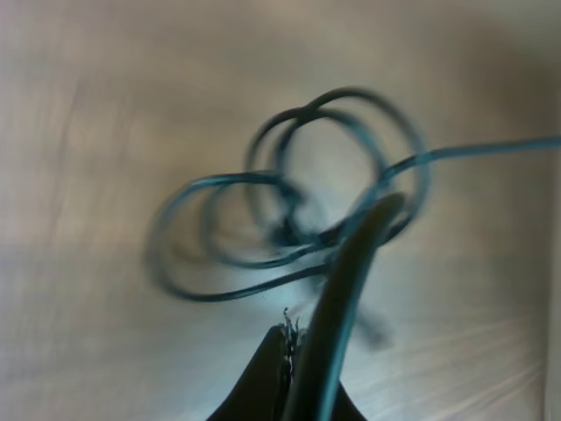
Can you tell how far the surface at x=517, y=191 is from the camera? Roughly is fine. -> Estimated at 667 millimeters.
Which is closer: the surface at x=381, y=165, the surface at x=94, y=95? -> The surface at x=94, y=95 is the nearer one.
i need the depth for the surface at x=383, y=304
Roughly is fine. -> Somewhere near 438 millimeters.
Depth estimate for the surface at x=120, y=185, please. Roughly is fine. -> It's 260 millimeters away.
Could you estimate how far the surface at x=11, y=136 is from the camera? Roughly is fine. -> Looks like 223 millimeters.
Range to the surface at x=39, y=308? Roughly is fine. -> It's about 233 millimeters away.
